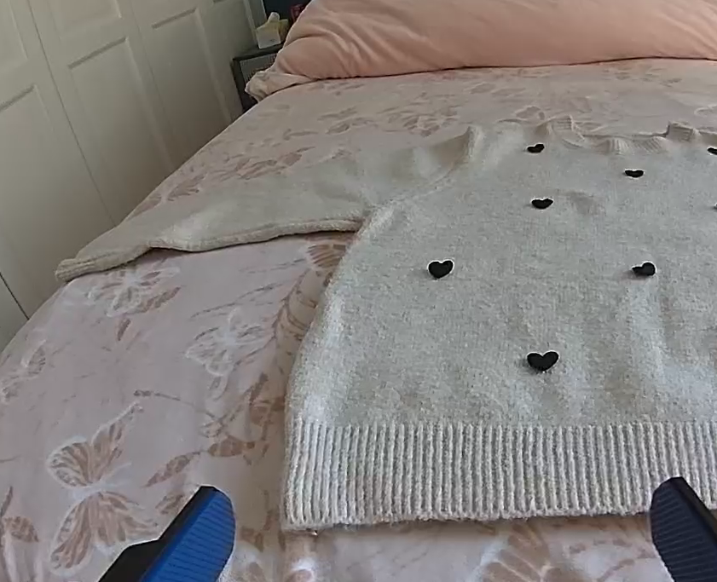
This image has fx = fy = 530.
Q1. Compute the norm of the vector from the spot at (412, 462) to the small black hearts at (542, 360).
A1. 4.2 inches

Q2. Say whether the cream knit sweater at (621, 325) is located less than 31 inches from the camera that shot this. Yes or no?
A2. yes

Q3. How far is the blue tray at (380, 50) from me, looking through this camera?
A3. not in the image

